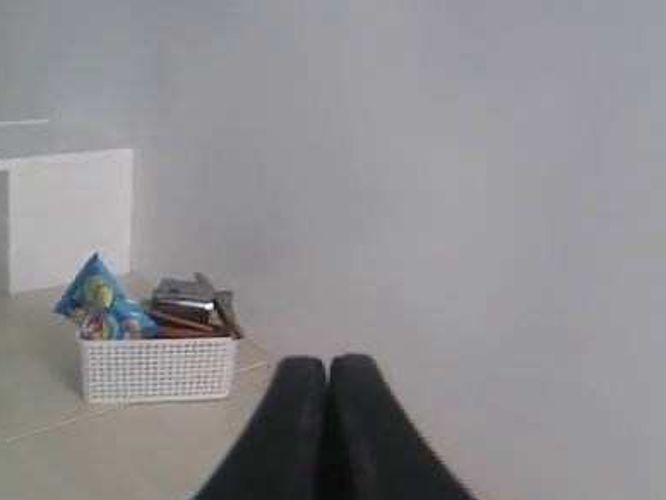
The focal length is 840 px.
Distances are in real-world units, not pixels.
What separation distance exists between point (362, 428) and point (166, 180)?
1436mm

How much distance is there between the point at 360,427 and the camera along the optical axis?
0.096 metres

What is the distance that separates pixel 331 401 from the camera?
103 mm

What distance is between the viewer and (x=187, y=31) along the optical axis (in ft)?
4.449

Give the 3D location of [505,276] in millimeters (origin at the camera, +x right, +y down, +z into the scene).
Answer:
(191, 29, 940)

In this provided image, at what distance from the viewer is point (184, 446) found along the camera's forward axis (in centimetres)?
107.0

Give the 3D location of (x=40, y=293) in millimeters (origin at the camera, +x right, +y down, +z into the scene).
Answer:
(-522, 77, 1513)

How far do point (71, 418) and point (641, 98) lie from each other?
791mm

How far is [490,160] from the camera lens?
3.043 feet

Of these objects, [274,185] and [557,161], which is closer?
[557,161]

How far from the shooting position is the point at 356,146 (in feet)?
3.582

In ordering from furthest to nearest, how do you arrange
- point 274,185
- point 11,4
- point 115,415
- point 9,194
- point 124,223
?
point 11,4 > point 124,223 > point 9,194 > point 274,185 > point 115,415

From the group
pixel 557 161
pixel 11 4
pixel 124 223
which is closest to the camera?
pixel 557 161

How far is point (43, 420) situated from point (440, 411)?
507mm

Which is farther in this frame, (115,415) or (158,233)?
(158,233)

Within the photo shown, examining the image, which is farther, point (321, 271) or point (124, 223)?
point (124, 223)

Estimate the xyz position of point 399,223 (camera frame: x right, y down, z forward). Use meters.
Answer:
(0.083, -0.033, 1.054)

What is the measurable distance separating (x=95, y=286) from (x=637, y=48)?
0.746m

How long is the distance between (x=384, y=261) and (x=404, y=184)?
4.36 inches

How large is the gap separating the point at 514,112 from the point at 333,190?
0.322 m

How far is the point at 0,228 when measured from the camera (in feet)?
4.896

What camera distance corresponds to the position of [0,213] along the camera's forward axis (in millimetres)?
1480

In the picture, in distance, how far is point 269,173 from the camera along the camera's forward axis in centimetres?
124.9
